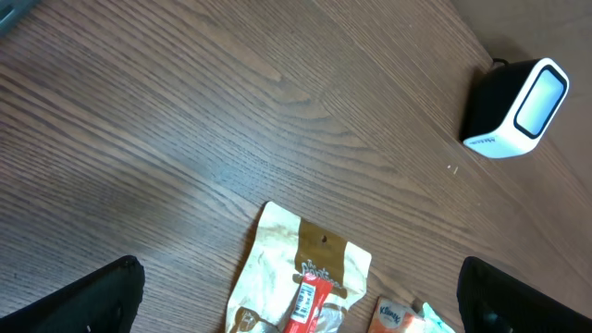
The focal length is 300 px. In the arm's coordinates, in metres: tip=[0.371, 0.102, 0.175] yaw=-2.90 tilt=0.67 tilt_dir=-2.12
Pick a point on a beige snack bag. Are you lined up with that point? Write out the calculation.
Beige snack bag: at (297, 249)
Going straight down, the gripper lands at: (190, 204)
Error right in the picture ≈ 0.095 m
Error up in the picture ≈ -0.046 m
Picture right, in the arm's axes = (cos(yaw), sin(yaw)) = (cos(-2.90), sin(-2.90)) = (-0.971, -0.239)
Picture up, in the arm's axes = (-sin(yaw), cos(yaw)) = (0.239, -0.971)
Move = error right × picture right + error up × picture up = 0.095 × (-0.971, -0.239) + (-0.046) × (0.239, -0.971) = (-0.103, 0.022) m
New position = tip + move = (0.371, 0.102) + (-0.103, 0.022) = (0.268, 0.124) m
Length of the move = √((-0.103)² + 0.022²) = 0.105 m
Lined up (within 0.02 m)? 0.105 ≥ 0.02, so no
